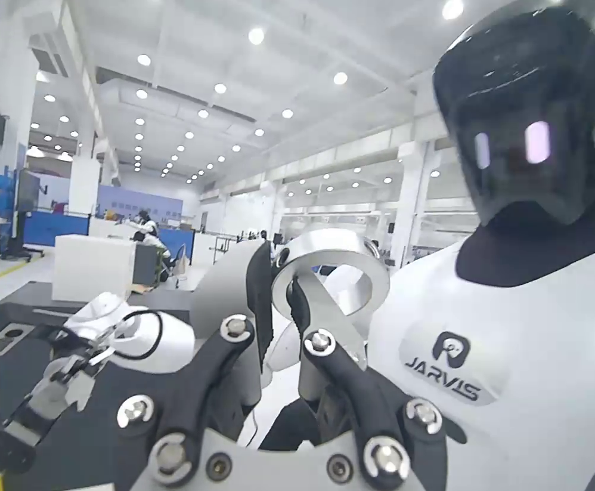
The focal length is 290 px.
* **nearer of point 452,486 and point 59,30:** Point 452,486.
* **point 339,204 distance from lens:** 314.5 inches.
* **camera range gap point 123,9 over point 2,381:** 140.2 inches.
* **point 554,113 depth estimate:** 10.2 inches.
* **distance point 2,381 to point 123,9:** 228.3 inches.
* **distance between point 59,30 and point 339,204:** 259.3 inches.
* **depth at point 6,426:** 10.4 inches.
